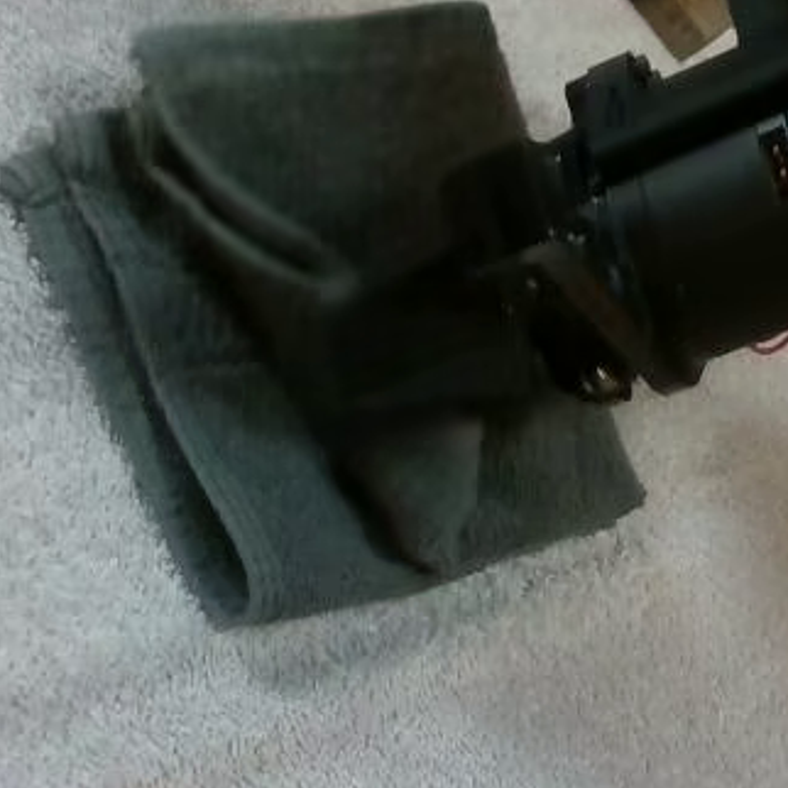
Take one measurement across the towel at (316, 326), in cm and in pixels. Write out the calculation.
Actual size: about 15.6 cm
Opposite edges: (220, 26), (402, 594)
Size in pixels = sqrt((402 - 220)^2 + (594 - 26)^2) = 596 px
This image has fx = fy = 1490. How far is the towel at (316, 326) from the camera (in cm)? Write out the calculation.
Depth = focal length * actual size / size in pixels = 1490 * 15.6 / 596 = 39.0 cm
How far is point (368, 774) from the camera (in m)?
0.38
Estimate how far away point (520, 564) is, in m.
0.44
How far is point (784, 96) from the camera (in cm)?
29.8
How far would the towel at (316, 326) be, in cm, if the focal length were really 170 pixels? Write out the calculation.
Depth = focal length * actual size / size in pixels = 170 * 15.6 / 596 = 4.4 cm
